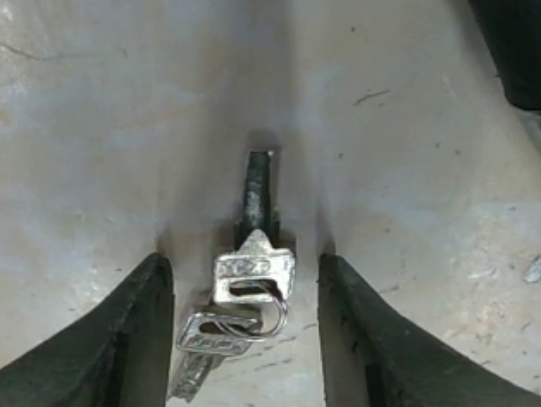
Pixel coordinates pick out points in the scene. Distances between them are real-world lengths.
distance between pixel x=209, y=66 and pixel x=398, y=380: 65 mm
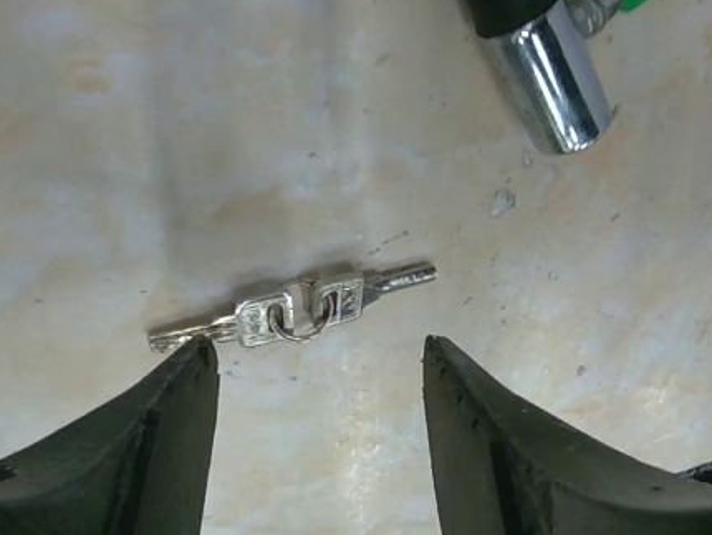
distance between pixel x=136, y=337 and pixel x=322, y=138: 74 mm
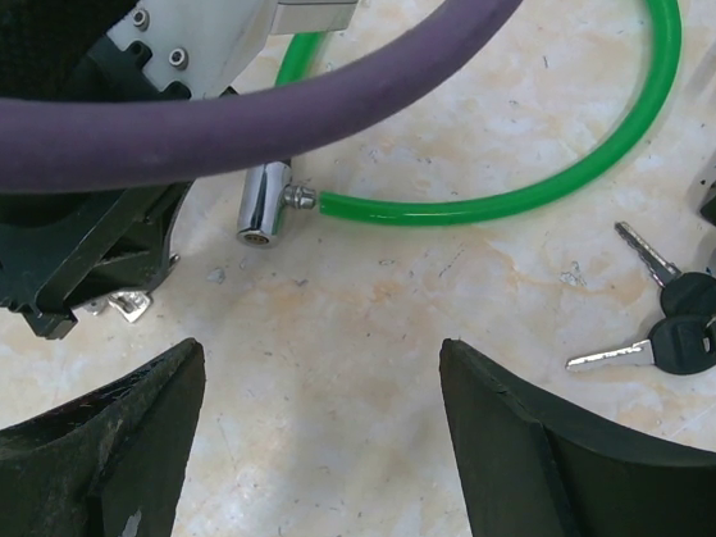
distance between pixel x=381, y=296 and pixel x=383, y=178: 62 mm
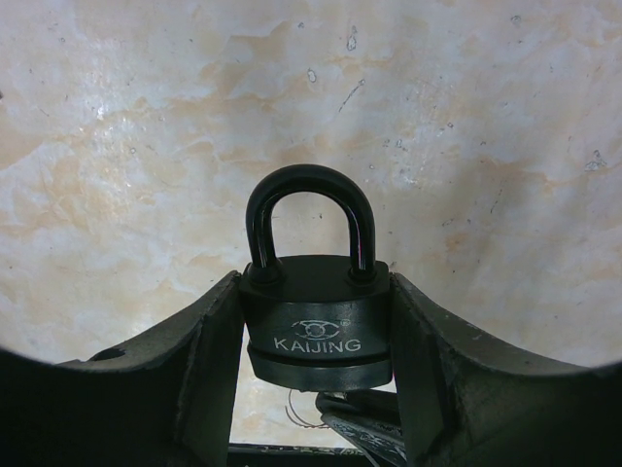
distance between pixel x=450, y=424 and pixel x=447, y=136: 165 mm
